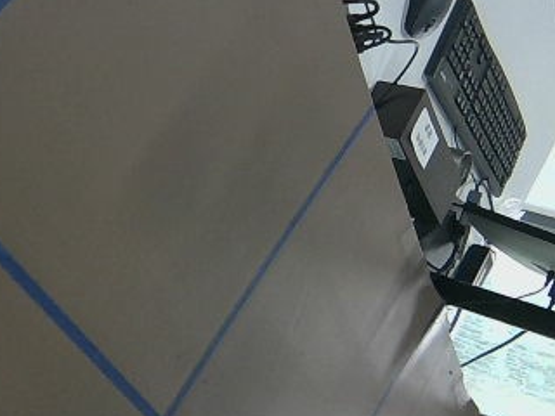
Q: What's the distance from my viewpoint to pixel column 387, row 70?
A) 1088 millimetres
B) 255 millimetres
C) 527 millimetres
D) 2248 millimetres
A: A)
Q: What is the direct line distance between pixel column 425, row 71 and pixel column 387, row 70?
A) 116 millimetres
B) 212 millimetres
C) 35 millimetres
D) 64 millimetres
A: A)
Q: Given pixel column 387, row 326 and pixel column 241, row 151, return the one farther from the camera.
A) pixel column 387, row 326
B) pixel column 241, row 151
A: A)
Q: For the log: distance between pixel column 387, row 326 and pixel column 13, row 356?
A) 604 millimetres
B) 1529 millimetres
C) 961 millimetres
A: A)
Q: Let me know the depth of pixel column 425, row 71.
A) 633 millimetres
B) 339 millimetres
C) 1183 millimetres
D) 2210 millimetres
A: C)
